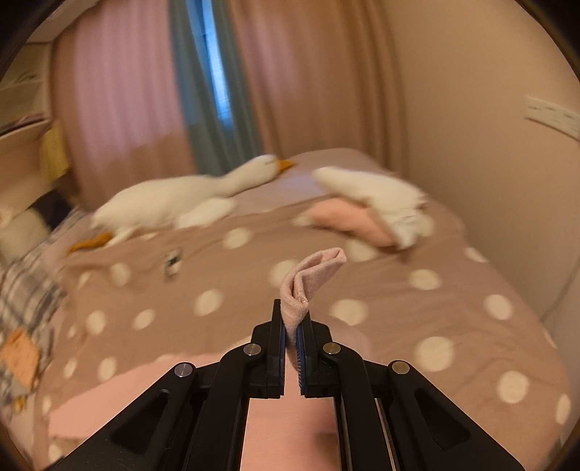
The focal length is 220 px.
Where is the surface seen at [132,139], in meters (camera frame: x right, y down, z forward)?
(-0.997, -0.694, 1.033)

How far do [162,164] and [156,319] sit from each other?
3.454ft

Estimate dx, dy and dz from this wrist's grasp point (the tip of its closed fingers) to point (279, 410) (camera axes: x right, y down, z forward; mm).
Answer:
(-16, 203, 140)

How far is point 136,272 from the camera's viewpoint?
55.4 cm

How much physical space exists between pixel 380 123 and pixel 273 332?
4.640 ft

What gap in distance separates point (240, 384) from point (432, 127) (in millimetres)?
1377

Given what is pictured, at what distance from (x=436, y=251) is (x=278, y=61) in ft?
3.90

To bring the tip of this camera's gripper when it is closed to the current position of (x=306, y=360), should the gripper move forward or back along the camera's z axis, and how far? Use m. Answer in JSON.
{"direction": "back", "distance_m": 0.051}

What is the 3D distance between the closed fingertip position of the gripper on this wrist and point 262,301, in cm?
35.7

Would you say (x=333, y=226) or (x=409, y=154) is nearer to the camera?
(x=333, y=226)

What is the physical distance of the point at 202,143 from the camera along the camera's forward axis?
1102mm

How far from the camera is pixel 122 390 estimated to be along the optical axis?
305 mm

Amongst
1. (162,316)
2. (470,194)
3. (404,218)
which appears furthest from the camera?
(470,194)

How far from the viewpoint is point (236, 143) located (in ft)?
3.69

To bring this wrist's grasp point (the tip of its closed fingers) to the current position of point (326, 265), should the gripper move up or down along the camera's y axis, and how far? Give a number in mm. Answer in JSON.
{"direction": "up", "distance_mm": 28}

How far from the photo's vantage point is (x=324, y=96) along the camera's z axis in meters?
1.02

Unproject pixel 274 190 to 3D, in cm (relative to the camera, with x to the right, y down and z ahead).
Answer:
(-5.6, -22.7, 84.5)

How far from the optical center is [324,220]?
20.76 inches

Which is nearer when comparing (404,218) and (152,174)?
(404,218)

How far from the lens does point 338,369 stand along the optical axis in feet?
0.23

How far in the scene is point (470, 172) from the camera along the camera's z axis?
0.77 metres

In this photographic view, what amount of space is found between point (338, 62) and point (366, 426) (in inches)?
55.94

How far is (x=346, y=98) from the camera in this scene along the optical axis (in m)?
1.03

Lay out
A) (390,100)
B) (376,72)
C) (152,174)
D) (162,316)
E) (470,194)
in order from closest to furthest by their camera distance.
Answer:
(162,316) < (470,194) < (376,72) < (390,100) < (152,174)

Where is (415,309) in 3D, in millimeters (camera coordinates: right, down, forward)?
(242, 116, 370)

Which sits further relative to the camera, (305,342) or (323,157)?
(323,157)

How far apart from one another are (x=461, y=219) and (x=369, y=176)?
2.758ft
